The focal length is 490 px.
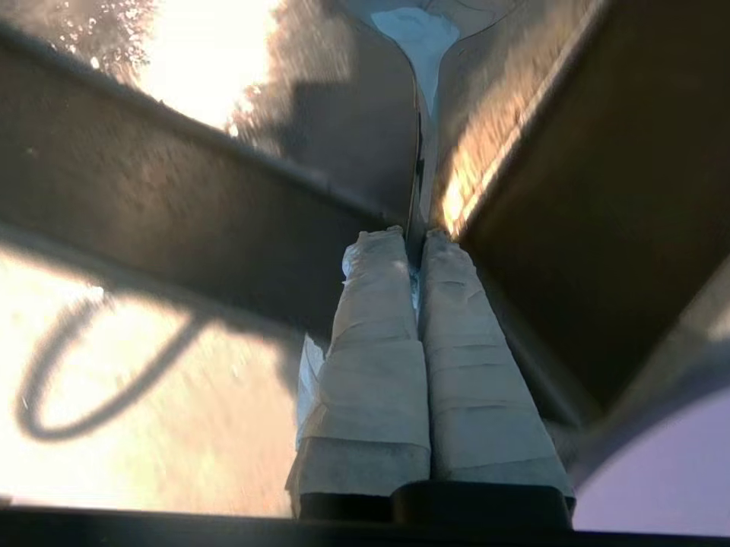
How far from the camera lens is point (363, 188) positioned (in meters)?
0.37

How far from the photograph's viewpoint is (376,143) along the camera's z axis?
1.183 feet

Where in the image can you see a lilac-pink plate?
(725, 455)

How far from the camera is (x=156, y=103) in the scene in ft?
1.06

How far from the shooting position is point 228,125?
13.34 inches

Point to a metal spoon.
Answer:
[418,35]

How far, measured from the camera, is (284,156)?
354 mm

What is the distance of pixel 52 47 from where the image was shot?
29.9 cm
